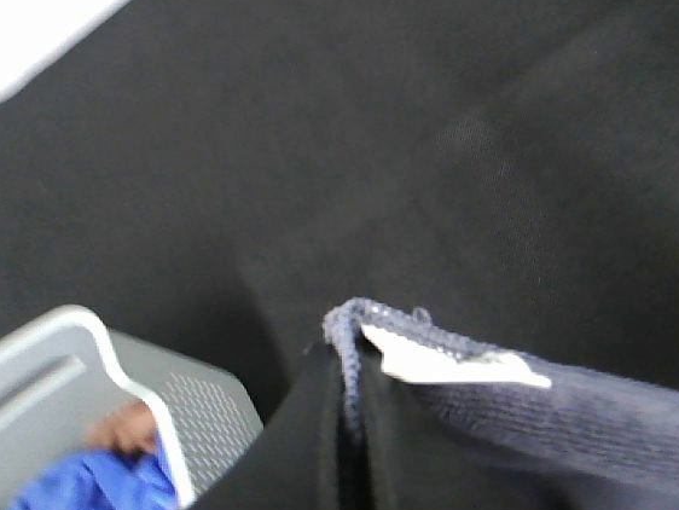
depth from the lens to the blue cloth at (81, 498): 45.3cm
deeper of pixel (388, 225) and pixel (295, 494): Pixel (388, 225)
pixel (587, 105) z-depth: 50.1cm
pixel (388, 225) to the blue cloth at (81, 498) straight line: 32.5cm
